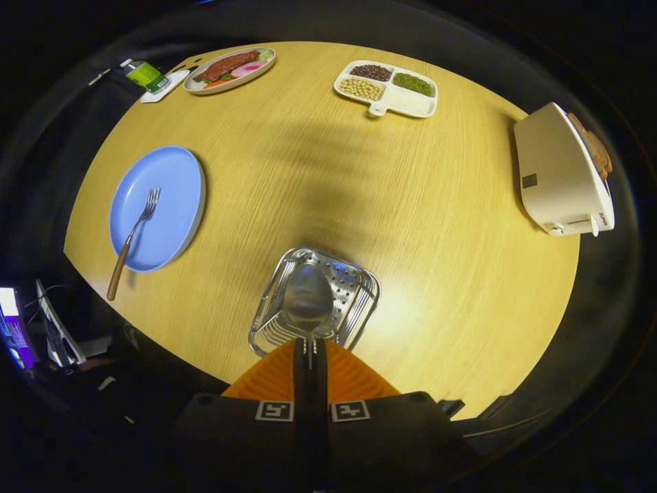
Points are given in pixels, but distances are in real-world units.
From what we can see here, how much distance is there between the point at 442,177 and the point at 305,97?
9.65 inches

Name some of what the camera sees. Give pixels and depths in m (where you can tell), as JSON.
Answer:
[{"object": "shiny steel spoon", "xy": [308, 298]}, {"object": "square silver wire cutlery holder", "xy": [348, 302]}, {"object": "round light-wood table", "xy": [417, 205], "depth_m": 0.253}, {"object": "round pale blue plate", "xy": [174, 205], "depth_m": 0.265}, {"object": "white toaster", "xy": [560, 170]}, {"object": "brown wooden handle", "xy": [118, 274]}]

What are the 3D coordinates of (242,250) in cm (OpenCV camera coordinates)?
(-10.5, 0.5, 26.2)

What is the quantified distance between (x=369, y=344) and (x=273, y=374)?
18.0 cm

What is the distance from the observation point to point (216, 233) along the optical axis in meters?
0.266

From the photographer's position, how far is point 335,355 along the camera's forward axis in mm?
114

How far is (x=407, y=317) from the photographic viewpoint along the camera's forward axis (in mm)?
242

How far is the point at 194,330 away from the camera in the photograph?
0.257m

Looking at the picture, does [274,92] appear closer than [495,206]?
No

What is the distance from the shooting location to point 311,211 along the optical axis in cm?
26.1

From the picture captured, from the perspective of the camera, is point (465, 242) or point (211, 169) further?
point (211, 169)

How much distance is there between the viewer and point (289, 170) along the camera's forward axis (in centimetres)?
26.7

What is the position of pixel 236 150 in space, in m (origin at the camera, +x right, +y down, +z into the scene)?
(-0.128, -0.159, 0.273)

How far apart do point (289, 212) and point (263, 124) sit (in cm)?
16.7

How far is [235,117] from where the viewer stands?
279mm

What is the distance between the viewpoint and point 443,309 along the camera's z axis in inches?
9.42

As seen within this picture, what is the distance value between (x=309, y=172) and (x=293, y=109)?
0.439 ft
